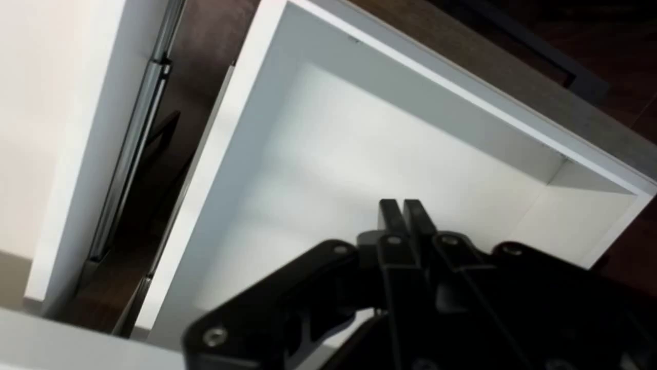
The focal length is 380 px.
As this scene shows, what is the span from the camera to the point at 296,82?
30.2 centimetres

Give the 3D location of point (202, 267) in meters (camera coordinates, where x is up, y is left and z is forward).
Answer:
(-0.079, 0.125, 0.367)

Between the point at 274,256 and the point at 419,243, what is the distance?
0.799 feet

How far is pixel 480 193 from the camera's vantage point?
0.361 metres

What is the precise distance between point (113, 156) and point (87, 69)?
87 mm

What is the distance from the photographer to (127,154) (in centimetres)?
31.2

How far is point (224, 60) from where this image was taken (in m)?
0.969

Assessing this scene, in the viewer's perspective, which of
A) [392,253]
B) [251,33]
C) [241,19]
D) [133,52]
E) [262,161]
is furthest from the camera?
[241,19]

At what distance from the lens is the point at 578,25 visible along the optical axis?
544 mm

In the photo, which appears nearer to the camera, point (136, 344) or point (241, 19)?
point (136, 344)

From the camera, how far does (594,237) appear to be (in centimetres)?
30.5

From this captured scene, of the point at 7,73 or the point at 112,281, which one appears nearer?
the point at 7,73

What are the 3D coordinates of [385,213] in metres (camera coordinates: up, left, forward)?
(-0.011, -0.022, 0.153)

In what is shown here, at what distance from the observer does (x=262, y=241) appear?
1.181 feet

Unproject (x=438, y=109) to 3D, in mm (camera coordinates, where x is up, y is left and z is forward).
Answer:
(66, -93, 324)

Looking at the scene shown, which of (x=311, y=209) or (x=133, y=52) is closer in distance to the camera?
(x=133, y=52)

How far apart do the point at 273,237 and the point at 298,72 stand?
0.154 meters

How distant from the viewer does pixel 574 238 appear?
1.050 feet

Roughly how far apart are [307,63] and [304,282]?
0.229 metres

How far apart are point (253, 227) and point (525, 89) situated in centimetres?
24.8

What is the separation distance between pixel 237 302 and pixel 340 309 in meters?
0.040

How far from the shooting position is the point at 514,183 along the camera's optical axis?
1.174 feet

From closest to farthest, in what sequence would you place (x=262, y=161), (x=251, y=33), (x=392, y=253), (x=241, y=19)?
(x=392, y=253) → (x=251, y=33) → (x=262, y=161) → (x=241, y=19)
